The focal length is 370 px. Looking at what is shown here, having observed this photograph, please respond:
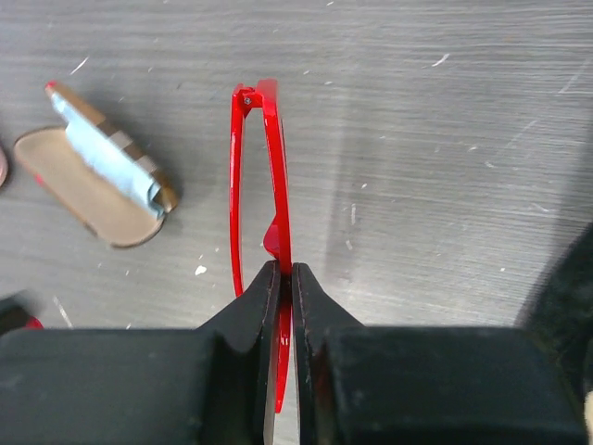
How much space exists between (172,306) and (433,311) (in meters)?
0.240

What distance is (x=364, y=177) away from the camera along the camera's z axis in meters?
0.301

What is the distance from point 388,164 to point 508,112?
0.309 ft

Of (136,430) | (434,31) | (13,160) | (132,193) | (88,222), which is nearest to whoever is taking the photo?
(136,430)

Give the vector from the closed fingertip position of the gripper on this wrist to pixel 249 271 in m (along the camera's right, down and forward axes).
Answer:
(-0.036, 0.023, 0.184)

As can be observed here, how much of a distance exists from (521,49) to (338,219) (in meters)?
0.185

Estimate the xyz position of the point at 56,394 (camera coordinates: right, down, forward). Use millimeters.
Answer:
(-20, 14, 30)

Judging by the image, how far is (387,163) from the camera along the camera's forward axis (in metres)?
0.295

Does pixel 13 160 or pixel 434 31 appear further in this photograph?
pixel 13 160

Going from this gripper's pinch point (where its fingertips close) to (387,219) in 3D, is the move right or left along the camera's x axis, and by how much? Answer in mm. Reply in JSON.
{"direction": "right", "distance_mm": 81}

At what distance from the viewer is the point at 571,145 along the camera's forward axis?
26.2 cm

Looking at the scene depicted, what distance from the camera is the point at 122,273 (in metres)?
0.369

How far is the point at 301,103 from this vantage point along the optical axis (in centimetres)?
31.0

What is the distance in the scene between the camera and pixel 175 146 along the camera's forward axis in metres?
0.343

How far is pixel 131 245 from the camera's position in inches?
12.31

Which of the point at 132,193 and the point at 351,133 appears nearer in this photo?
the point at 351,133

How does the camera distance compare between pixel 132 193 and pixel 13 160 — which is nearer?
pixel 132 193

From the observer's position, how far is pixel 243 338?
0.072 m

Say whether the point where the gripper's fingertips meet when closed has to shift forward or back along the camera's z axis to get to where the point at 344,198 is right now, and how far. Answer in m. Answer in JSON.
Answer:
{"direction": "forward", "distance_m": 0.157}

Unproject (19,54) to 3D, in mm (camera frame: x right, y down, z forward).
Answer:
(-288, -183, 382)

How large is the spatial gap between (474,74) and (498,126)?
4.3 cm

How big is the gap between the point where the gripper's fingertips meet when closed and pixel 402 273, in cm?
17.7

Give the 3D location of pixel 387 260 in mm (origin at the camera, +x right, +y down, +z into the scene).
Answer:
(80, 28, 301)

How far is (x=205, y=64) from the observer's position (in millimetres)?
329

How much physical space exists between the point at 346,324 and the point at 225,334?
0.089ft

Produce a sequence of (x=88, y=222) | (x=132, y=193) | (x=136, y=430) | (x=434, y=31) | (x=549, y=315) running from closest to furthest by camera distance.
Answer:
(x=136, y=430) < (x=549, y=315) < (x=434, y=31) < (x=88, y=222) < (x=132, y=193)

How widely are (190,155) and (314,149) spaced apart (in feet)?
0.388
